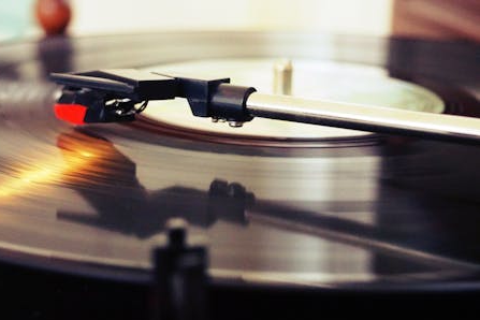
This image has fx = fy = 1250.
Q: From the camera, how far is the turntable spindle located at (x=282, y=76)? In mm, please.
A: Approx. 437 millimeters.
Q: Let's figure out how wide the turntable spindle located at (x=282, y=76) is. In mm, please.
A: Approx. 6 millimeters.
